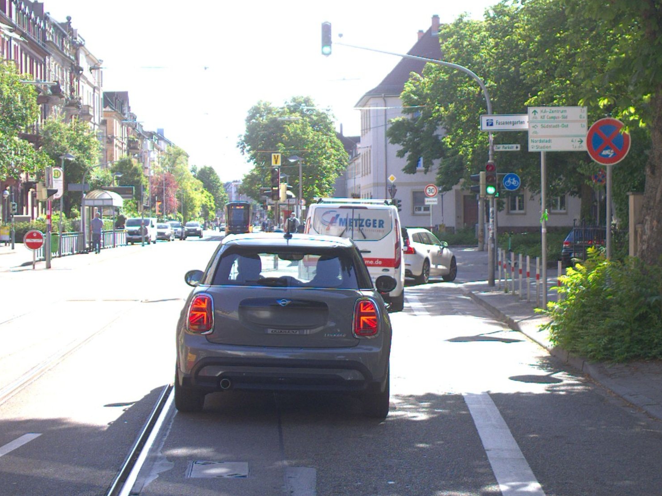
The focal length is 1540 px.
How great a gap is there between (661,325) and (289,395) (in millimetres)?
7047

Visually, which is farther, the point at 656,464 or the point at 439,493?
the point at 656,464

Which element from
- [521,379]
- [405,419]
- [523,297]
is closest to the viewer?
[405,419]

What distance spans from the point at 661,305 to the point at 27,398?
7.46 metres

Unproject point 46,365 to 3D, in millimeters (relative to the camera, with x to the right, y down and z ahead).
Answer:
(-3001, 1230, 16274)

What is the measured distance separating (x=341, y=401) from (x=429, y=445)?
245 cm

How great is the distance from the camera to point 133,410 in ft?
40.7

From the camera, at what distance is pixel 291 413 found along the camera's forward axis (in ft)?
40.4

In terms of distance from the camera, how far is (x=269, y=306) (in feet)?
38.0

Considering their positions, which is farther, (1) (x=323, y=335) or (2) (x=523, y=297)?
(2) (x=523, y=297)

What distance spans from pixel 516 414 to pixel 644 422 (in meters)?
1.06

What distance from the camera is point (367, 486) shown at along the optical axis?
9091 millimetres

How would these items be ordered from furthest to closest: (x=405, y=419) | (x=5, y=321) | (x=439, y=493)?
(x=5, y=321)
(x=405, y=419)
(x=439, y=493)

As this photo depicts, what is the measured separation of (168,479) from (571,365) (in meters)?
9.52

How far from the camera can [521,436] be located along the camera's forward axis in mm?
11608

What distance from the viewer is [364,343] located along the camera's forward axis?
11596 mm

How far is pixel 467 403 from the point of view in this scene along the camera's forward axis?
13600 mm

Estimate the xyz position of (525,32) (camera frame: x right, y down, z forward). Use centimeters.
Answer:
(698, -771, 5542)

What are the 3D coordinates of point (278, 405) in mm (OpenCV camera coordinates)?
(-442, 1312, 12876)

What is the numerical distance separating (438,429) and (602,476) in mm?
2034

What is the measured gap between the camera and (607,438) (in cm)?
1168

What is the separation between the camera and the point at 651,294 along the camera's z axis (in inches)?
680

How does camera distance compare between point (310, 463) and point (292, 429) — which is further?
point (292, 429)
